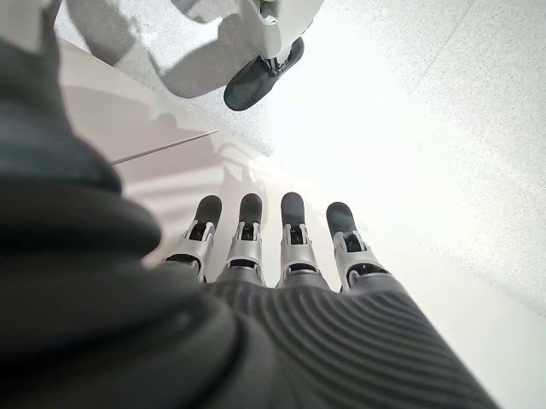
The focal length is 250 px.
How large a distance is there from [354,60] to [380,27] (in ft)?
0.224

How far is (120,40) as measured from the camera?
0.461 metres

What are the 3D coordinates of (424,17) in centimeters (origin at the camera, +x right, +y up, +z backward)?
(31.7, 35.1, -46.0)

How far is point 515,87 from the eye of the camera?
18.96 inches

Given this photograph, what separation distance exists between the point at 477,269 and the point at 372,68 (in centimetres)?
51.9

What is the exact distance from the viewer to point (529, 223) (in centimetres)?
55.7

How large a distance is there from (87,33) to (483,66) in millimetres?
745

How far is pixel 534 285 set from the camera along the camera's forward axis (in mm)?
601

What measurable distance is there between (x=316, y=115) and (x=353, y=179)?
0.159m

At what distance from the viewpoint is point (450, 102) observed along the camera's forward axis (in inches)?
19.75

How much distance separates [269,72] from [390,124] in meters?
0.269

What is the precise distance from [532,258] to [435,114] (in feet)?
1.394

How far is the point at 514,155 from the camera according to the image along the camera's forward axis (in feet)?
1.714

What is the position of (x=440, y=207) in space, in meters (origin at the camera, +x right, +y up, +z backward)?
(0.417, 0.001, -0.562)

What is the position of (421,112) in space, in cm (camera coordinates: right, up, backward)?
(34.0, 19.3, -51.0)

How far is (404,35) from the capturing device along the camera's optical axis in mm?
471

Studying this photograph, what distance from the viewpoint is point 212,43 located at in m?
0.467

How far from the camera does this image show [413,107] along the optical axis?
50.8 centimetres
